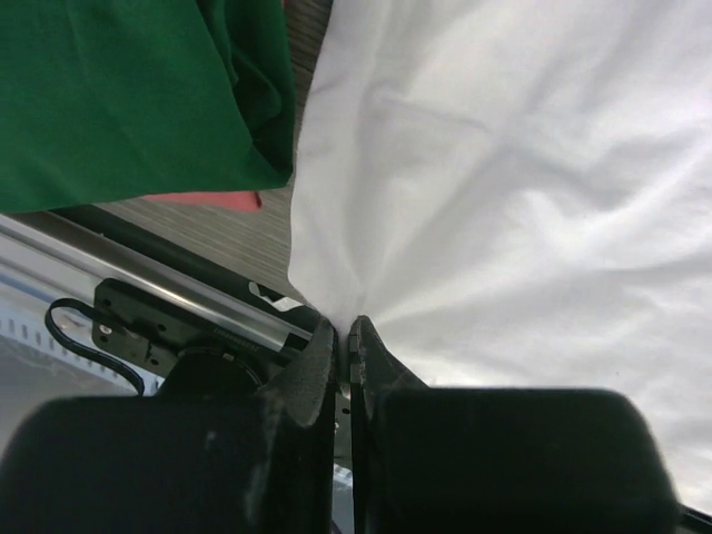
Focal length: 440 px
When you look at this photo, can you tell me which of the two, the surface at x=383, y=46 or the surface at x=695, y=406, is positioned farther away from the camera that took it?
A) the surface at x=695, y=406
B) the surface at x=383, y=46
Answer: A
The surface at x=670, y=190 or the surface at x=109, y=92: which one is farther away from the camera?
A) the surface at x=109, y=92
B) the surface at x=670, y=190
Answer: B
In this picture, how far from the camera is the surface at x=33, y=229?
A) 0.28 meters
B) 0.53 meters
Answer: A
